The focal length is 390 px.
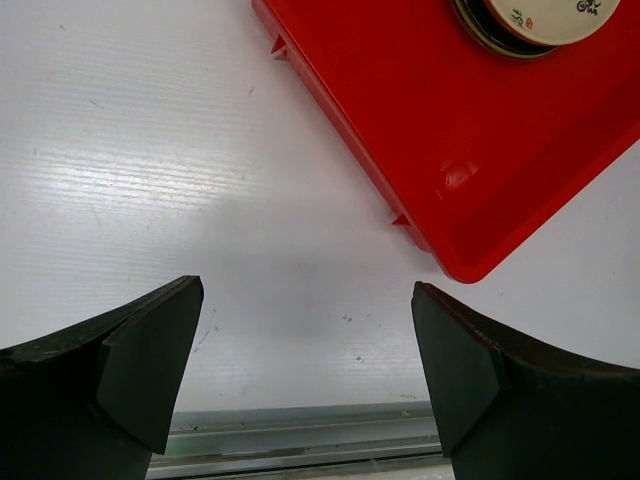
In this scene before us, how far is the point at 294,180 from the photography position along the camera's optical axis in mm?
331

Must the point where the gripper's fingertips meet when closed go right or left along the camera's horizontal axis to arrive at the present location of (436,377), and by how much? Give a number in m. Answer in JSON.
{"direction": "right", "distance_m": 0.041}

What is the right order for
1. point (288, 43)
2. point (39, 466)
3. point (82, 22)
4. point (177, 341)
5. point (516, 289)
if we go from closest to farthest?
point (39, 466) → point (177, 341) → point (288, 43) → point (82, 22) → point (516, 289)

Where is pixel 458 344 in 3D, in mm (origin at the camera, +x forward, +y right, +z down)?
(99, 35, 25)

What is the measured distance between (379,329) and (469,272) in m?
0.108

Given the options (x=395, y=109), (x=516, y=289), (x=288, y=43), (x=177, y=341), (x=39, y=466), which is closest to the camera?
(x=39, y=466)

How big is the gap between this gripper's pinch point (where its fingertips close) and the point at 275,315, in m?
0.197

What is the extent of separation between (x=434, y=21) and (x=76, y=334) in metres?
0.372

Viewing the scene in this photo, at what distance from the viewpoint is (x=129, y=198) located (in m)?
0.301

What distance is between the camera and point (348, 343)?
1.176 feet

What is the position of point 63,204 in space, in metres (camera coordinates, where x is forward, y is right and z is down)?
(0.290, -0.192, -0.029)

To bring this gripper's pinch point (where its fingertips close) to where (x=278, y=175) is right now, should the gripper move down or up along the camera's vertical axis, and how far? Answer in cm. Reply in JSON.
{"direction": "up", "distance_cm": 7.3}

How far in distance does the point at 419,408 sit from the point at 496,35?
13.75 inches

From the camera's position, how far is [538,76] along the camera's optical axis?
0.376 meters

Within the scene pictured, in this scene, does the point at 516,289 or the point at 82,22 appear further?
the point at 516,289

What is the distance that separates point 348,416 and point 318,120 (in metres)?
0.270

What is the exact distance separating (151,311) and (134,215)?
22.3 cm

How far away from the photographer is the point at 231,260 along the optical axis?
325 millimetres

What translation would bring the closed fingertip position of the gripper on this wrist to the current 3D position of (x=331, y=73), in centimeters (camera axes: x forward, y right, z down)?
(10.8, 1.4, -12.8)

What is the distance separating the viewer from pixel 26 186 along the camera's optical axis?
284mm

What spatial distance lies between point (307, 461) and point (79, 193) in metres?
0.303

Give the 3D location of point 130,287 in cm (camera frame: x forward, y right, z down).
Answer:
(30.8, -14.9, 3.4)

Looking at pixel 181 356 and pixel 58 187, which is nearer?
pixel 181 356

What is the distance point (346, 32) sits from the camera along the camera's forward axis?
32.7cm

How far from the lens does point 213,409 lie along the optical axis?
1.097 ft

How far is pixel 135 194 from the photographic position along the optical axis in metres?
0.302

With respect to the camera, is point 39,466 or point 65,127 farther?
point 65,127
